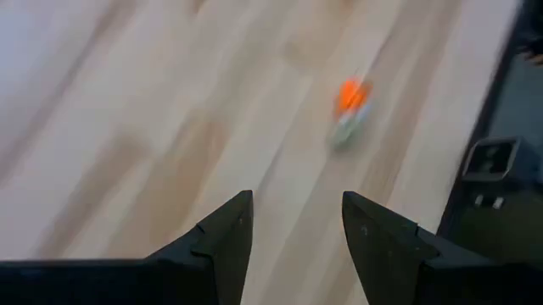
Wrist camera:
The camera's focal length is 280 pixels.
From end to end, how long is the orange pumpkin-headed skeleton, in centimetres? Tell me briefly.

I'd say 6 cm.

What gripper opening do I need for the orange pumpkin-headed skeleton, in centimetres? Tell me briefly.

3 cm wide.

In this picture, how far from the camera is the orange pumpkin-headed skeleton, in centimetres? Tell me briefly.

Close to 27 cm.

